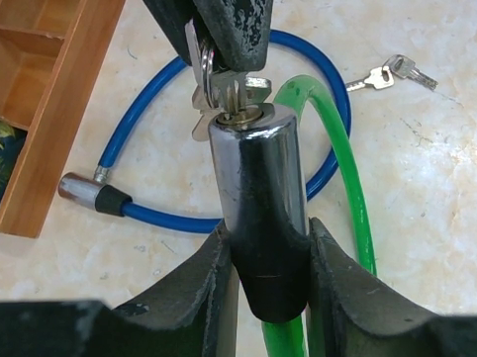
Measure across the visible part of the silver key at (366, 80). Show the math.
Actual size: about 4.0 cm
Opposite edges: (345, 87), (391, 74)
Size in the image = sqrt((391 - 345)^2 + (87 - 74)^2) = 48 px
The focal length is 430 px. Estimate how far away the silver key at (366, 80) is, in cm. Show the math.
Depth = focal length * actual size / size in the image = 430 * 4.0 / 48 = 35.8 cm
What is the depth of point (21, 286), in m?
0.367
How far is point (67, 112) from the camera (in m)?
0.379
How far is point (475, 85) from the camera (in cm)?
34.7
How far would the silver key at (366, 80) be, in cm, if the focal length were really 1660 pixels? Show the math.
Depth = focal length * actual size / size in the image = 1660 * 4.0 / 48 = 138.3 cm
